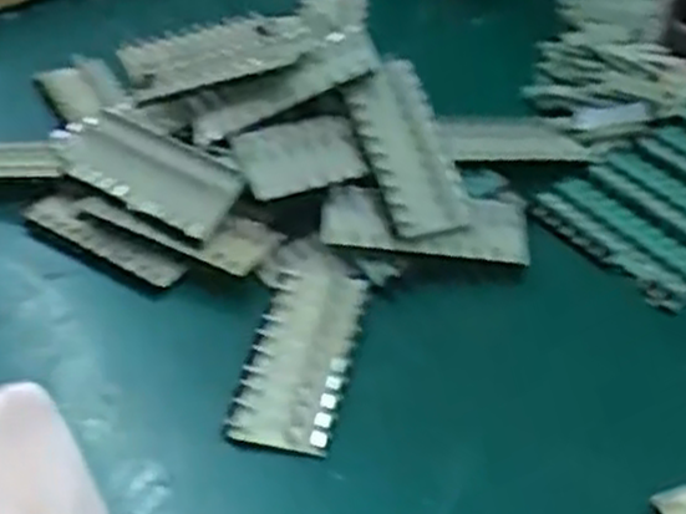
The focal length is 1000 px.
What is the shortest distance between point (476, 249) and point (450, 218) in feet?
0.05

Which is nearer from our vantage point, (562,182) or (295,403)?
(295,403)

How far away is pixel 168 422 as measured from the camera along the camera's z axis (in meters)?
0.35

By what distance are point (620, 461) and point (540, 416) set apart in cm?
3.0

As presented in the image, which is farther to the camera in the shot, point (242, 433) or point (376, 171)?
point (376, 171)

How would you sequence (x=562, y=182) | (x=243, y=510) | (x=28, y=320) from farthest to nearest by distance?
(x=562, y=182), (x=28, y=320), (x=243, y=510)

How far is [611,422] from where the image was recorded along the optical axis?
340 millimetres

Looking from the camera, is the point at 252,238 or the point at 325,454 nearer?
the point at 325,454

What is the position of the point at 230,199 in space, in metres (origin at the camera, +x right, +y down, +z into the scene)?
(-0.045, -0.023, 0.404)

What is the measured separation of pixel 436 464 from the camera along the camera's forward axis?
13.01 inches

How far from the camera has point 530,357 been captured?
0.36 metres

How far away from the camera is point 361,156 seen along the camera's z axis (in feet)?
1.34

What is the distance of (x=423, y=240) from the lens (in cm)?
39.4

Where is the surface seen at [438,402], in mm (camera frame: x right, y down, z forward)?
(34, 51, 349)

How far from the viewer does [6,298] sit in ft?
1.33

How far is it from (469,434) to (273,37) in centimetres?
20.0

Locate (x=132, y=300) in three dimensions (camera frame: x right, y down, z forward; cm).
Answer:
(-8.3, 1.7, 40.0)

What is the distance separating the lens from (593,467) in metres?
0.33

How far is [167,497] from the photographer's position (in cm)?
33.1

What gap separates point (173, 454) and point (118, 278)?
0.317 ft

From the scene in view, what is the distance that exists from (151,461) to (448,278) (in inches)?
5.24

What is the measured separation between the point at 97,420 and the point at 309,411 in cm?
7.7

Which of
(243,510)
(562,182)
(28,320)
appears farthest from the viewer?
(562,182)
